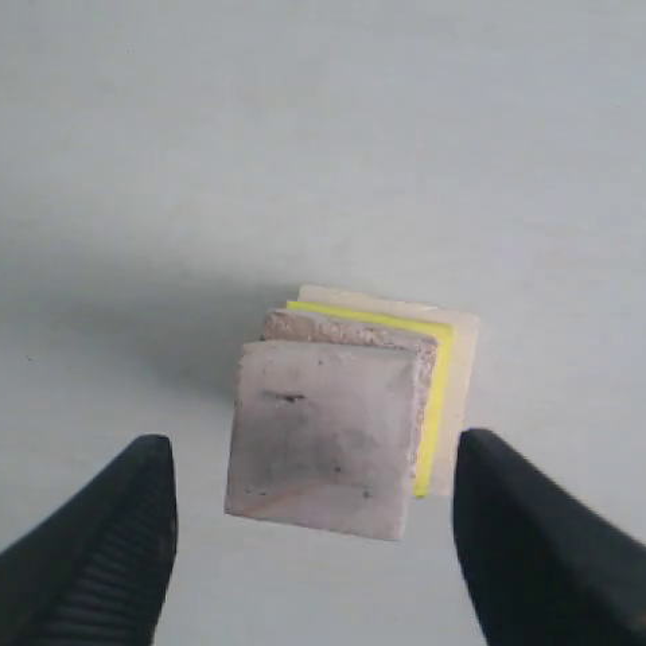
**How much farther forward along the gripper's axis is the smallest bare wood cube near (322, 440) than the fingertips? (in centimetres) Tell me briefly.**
Around 2.2 centimetres to go.

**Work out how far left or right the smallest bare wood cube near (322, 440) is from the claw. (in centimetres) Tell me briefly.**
Probably 0.2 centimetres to the right.

